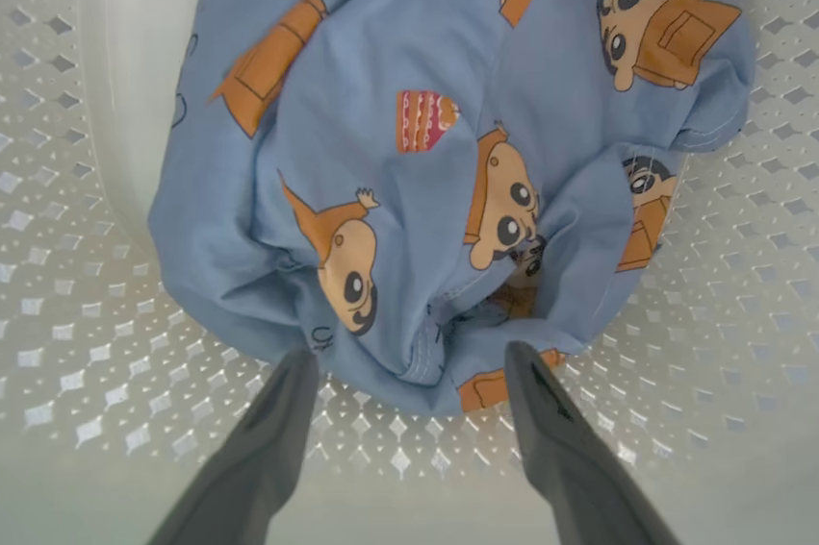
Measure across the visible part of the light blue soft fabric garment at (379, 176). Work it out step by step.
Real size: about 19.3 cm
Edge pixels: (162, 176), (673, 176)
Size in pixels = 673 - 162 = 511 px
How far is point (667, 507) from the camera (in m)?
0.137
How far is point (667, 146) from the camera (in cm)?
18.9
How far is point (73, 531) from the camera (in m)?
0.112
